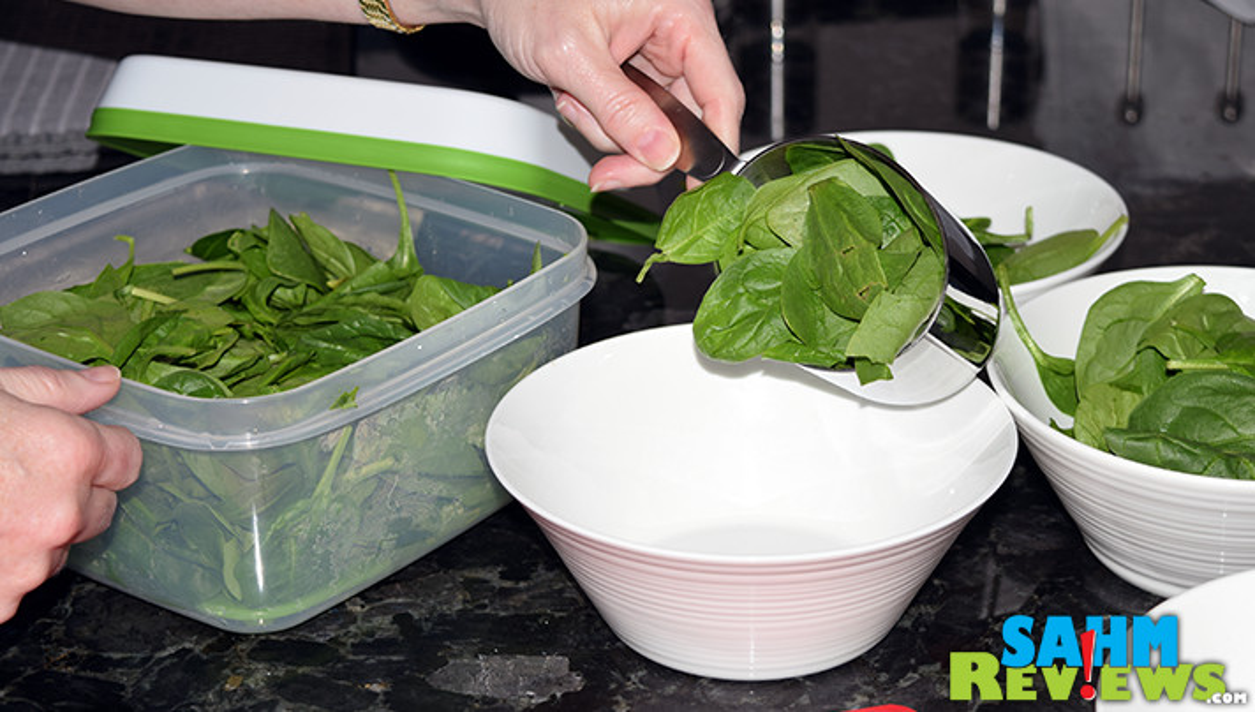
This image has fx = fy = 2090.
The vector from the stainless steel measuring cup @ column 965, row 265 to the plastic container lid @ column 356, row 129 has a length of 25.2 centimetres.
Looking at the stainless steel measuring cup @ column 965, row 265 and the plastic container lid @ column 356, row 129, what sits nearer the lens is the stainless steel measuring cup.
The physical length of the white ceramic bowl @ column 741, row 499 comes to roughly 16.4 centimetres.
The range from the camera to the white ceramic bowl @ column 741, row 499 is 74.9 centimetres.
